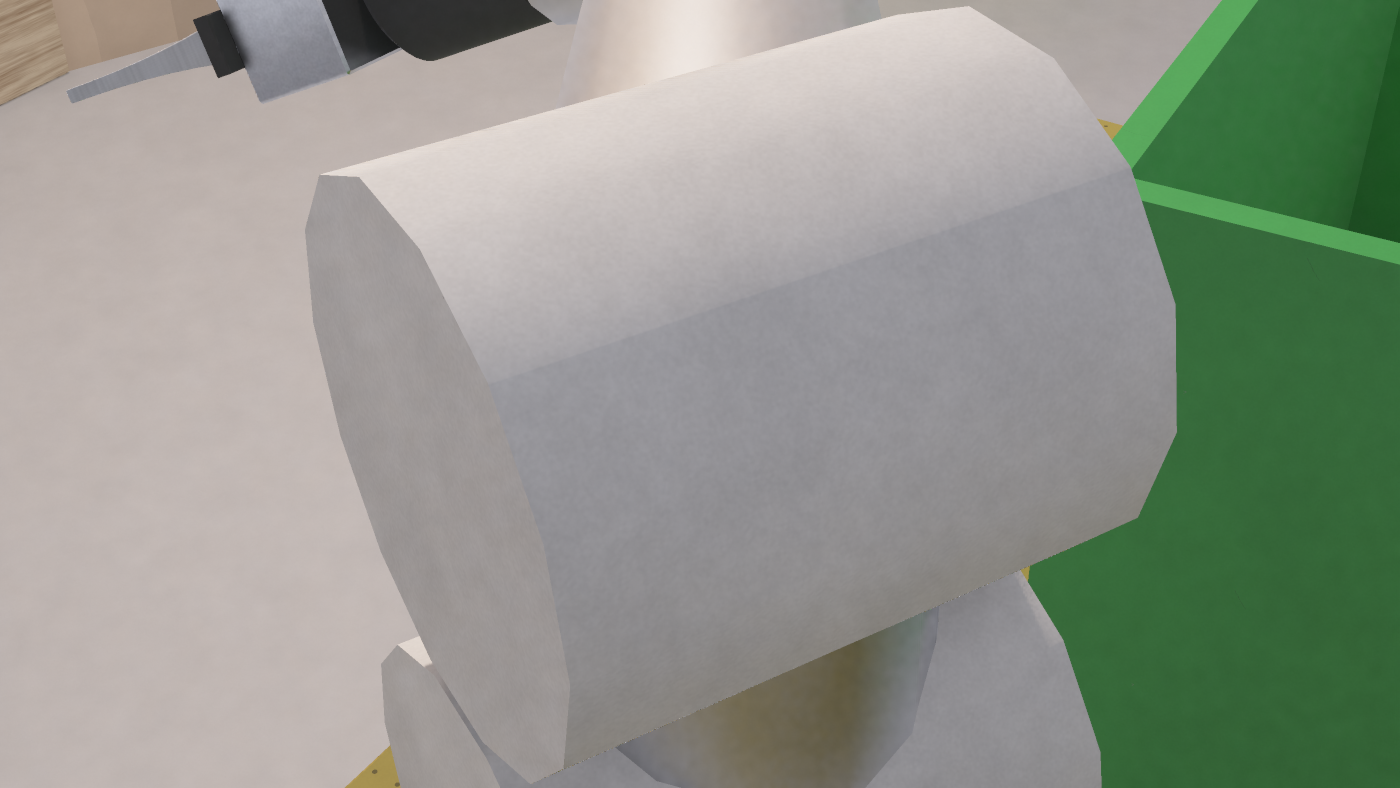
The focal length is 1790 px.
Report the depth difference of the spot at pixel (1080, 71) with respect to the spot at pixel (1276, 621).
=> 217.6 centimetres
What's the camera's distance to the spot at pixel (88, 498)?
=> 186.5 centimetres
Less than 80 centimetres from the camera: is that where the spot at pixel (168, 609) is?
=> No
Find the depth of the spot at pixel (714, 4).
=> 30.9 centimetres
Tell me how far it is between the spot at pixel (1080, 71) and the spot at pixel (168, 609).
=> 153.1 centimetres
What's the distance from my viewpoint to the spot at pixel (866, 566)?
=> 23.2 centimetres
